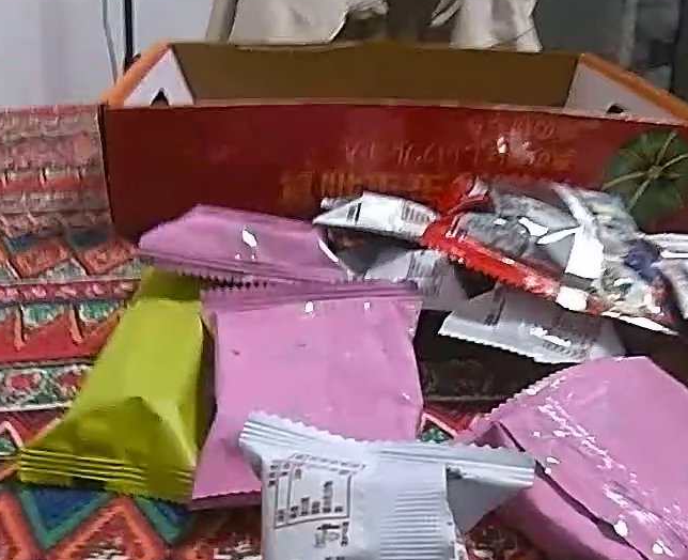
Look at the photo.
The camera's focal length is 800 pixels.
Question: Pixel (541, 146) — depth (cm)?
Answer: 40.2 cm

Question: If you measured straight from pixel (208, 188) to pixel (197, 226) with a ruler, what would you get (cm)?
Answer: 11.0 cm

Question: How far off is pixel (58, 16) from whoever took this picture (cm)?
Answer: 183.4 cm

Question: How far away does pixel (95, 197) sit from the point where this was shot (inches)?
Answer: 18.2 in

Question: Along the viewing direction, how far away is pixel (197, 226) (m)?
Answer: 0.290 m

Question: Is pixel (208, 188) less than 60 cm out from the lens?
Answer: Yes

